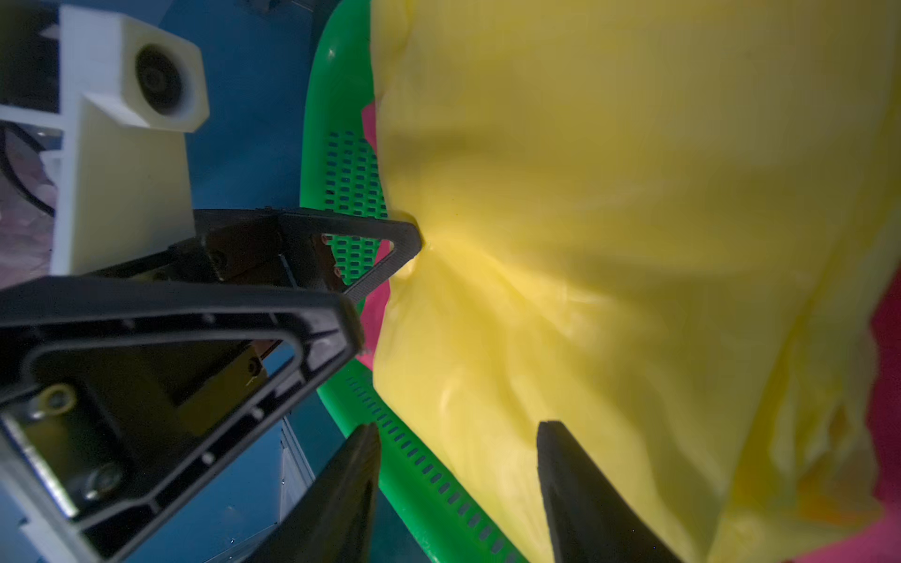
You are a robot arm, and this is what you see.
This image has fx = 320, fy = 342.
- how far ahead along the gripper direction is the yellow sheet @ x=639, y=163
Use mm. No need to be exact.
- ~30 millimeters.
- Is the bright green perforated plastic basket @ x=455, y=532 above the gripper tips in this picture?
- No.
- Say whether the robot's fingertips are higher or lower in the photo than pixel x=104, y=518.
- Higher.
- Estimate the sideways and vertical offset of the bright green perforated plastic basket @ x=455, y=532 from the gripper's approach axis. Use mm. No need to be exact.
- 3 millimeters to the right, then 82 millimeters down.
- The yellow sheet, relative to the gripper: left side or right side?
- Right.
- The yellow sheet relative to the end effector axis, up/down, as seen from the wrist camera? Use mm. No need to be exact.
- 74 millimeters up.
